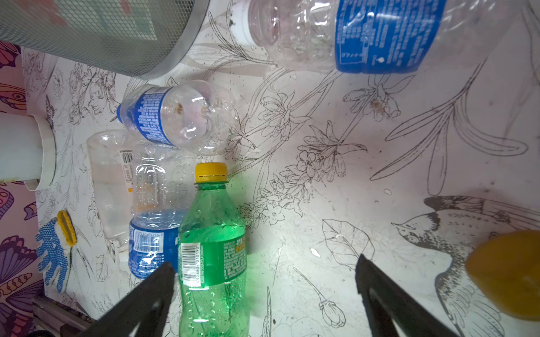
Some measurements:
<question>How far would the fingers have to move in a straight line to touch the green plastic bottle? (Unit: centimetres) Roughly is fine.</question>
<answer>8 centimetres</answer>
